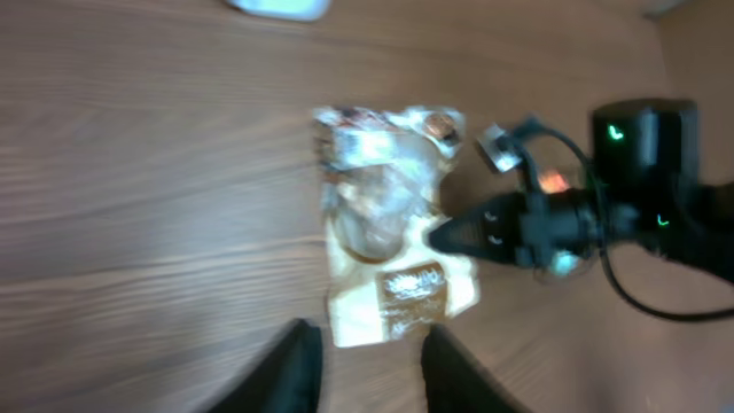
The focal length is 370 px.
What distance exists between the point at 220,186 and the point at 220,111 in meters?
0.068

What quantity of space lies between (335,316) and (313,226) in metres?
0.086

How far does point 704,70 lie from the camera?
84.0 cm

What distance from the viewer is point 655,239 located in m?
0.302

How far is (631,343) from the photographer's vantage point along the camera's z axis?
58.8 cm

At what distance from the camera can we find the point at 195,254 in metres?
0.300

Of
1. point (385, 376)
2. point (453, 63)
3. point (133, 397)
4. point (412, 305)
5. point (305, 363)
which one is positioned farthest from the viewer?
point (453, 63)

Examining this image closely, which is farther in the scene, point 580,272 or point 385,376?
point 580,272

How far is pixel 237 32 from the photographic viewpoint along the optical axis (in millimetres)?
351

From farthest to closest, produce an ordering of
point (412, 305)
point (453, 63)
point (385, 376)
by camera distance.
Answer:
point (453, 63) > point (412, 305) > point (385, 376)

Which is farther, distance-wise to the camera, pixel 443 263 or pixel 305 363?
pixel 443 263

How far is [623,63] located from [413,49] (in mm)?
563

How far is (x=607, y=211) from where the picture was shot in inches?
12.53

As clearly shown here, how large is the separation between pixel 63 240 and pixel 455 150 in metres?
0.397

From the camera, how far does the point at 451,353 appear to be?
7.3 centimetres

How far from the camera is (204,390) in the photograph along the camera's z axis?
28.5 cm

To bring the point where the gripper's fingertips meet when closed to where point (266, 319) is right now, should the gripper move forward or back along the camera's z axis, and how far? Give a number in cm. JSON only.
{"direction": "forward", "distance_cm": 22.2}

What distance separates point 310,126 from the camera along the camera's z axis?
37.2 centimetres

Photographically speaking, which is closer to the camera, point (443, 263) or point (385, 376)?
point (385, 376)

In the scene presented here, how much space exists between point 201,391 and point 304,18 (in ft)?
1.181

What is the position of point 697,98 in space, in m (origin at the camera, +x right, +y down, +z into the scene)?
(0.755, -0.252, 0.846)

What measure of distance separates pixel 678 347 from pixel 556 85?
0.517m

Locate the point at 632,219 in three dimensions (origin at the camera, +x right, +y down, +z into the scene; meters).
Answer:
(0.224, 0.010, 0.313)

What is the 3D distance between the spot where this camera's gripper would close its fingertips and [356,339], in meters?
0.275

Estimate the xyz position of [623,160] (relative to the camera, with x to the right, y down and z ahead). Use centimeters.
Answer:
(20.6, -3.9, 29.9)

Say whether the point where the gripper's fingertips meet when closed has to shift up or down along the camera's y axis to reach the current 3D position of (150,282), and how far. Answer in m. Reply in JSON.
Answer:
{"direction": "down", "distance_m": 0.023}

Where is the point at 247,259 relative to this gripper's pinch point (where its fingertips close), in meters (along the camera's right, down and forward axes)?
(-0.103, 0.011, 0.223)
